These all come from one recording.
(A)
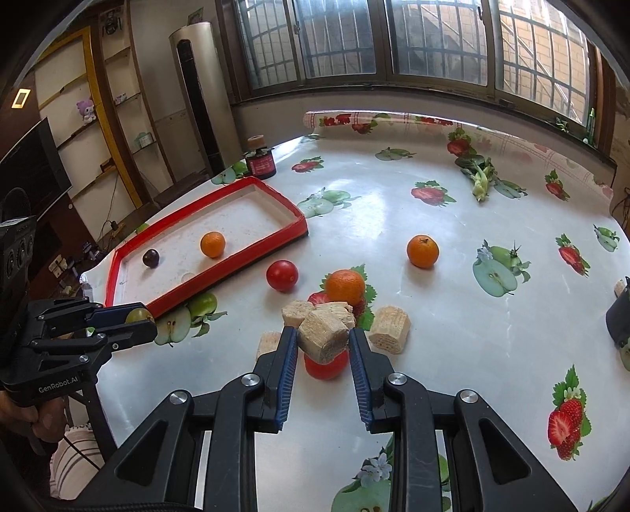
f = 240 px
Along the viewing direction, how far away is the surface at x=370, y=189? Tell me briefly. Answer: Maybe 0.377 metres.
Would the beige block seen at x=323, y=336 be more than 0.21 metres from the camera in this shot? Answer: no
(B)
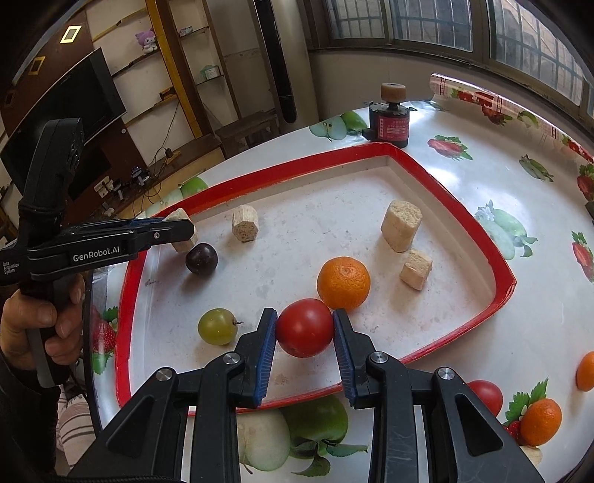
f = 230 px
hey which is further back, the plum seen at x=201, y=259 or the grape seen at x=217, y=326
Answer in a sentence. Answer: My answer is the plum.
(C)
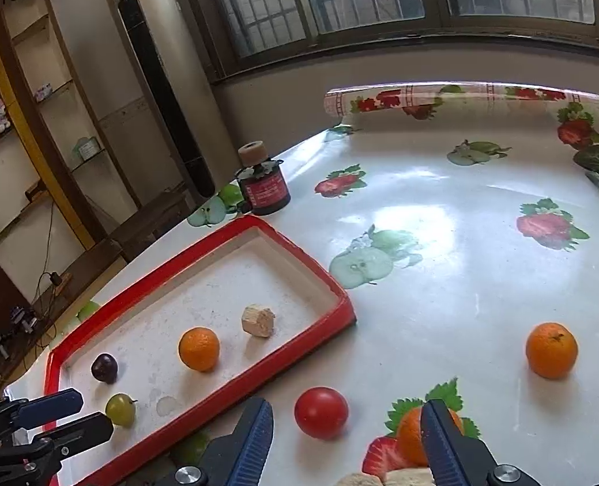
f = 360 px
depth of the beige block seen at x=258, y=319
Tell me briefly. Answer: Roughly 0.271 metres from the viewpoint.
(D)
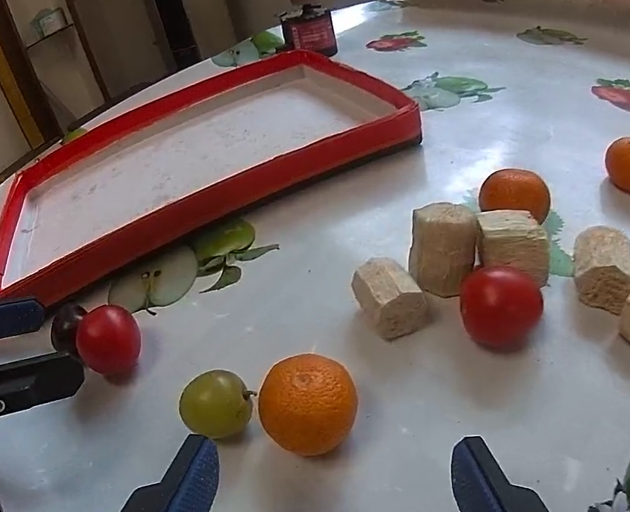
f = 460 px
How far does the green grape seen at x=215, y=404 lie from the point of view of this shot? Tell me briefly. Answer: Depth: 0.157 metres.
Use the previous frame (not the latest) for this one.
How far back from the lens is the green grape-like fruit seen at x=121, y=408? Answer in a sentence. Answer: It's roughly 0.241 metres from the lens.
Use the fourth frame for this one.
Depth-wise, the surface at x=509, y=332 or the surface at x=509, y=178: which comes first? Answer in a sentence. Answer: The nearer one is the surface at x=509, y=332.
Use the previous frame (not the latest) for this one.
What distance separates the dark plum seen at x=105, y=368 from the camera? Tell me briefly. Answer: About 0.289 metres from the camera.
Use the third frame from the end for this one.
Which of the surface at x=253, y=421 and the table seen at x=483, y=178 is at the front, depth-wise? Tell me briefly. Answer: The surface at x=253, y=421, it seems.
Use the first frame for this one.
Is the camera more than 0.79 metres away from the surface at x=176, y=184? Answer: yes
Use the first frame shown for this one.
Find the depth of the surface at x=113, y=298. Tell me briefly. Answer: Estimated at 0.258 metres.
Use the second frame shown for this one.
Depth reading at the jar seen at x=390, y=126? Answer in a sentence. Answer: That's 0.251 metres.
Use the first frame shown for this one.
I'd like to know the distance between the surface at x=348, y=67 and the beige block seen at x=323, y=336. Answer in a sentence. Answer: It's about 1.806 metres.
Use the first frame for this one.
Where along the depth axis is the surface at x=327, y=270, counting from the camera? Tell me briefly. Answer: Roughly 0.263 metres from the viewpoint.
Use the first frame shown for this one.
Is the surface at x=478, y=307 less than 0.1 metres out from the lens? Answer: no
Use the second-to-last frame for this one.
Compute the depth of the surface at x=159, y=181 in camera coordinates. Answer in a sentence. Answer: The camera is 2.174 metres from the surface at x=159, y=181.
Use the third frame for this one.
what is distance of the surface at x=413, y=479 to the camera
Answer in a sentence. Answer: The camera is 0.132 metres from the surface at x=413, y=479.
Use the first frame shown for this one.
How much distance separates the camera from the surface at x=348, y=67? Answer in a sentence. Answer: The depth is 1.210 metres.
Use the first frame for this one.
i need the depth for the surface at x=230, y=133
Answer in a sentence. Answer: It's 1.719 metres away.
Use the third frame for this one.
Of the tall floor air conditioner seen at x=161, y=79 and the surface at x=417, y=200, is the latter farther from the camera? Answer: no
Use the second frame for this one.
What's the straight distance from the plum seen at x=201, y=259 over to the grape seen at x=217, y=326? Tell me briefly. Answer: roughly 0.063 metres
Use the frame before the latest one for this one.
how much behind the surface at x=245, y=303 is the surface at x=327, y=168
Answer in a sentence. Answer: The surface at x=327, y=168 is farther by 0.209 metres.
